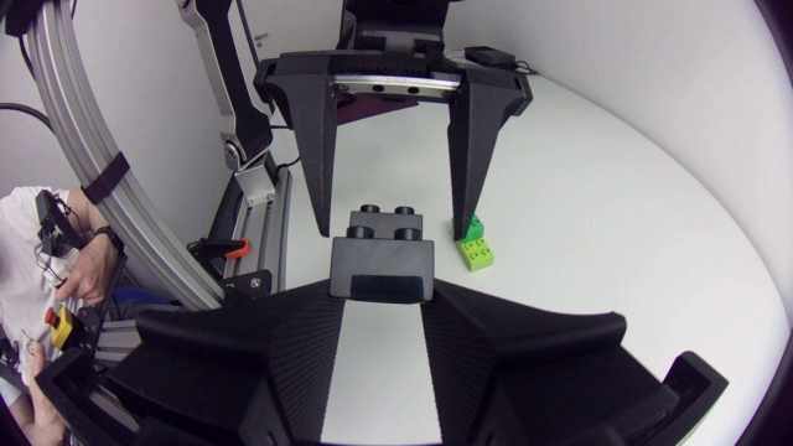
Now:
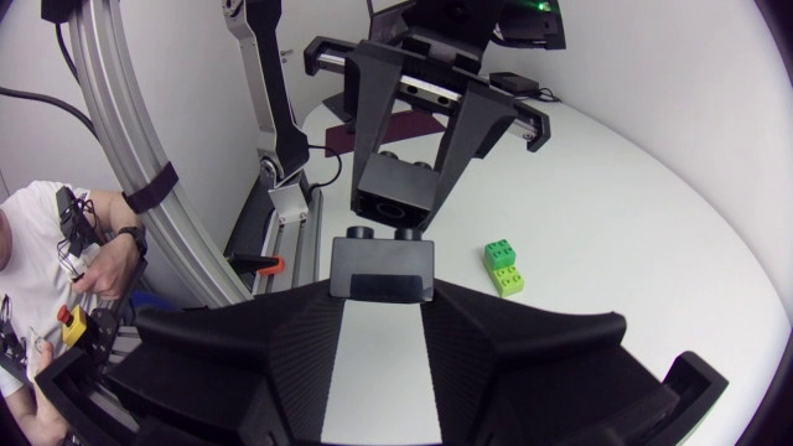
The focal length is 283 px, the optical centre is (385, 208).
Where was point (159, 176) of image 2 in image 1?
[110, 166]
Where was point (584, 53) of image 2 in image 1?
[565, 26]
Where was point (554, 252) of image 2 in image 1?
[527, 224]
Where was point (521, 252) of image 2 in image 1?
[489, 225]
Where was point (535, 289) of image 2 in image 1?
[508, 265]
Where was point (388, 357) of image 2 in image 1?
[354, 337]
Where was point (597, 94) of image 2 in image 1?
[576, 66]
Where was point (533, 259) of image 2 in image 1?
[505, 232]
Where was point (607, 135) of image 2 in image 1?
[586, 107]
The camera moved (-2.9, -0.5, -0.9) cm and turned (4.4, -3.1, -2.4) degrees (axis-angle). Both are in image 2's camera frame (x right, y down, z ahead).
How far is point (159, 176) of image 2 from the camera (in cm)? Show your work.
Match in image 1: (110, 166)
Lens distortion: too large to triangulate
Depth ≈ 14.1 cm
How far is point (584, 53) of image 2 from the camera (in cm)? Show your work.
Match in image 1: (565, 26)
Lens distortion: too large to triangulate
Depth ≈ 65.0 cm
